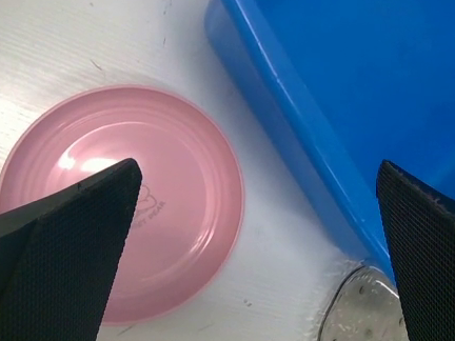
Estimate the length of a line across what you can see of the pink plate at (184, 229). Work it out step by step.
Actual size ≈ 20.3 cm
Opposite edges: (49, 110), (212, 277)
Size in pixels = √((212 − 49)² + (277 − 110)²) = 233 px
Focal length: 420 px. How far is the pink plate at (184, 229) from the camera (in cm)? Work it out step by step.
Depth = focal length × actual size ÷ size in pixels = 420 × 20.3 ÷ 233 = 36.6 cm
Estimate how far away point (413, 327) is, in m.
0.11
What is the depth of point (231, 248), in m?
0.38
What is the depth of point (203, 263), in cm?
37.9
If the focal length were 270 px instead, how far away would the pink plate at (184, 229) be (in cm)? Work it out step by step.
Depth = focal length × actual size ÷ size in pixels = 270 × 20.3 ÷ 233 = 23.5 cm
